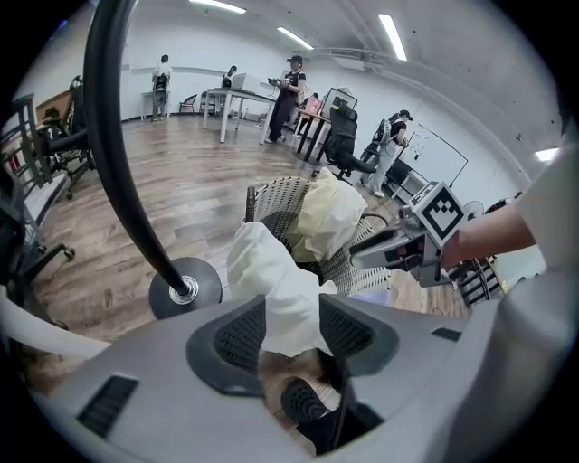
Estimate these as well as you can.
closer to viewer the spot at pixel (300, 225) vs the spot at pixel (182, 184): spot at pixel (300, 225)
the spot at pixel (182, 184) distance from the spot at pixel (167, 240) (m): 0.51
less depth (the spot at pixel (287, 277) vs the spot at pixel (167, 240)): spot at pixel (287, 277)
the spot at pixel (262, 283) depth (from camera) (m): 0.17
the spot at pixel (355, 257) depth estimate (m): 0.21
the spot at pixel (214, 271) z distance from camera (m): 0.51
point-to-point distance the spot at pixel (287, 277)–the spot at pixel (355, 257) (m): 0.12
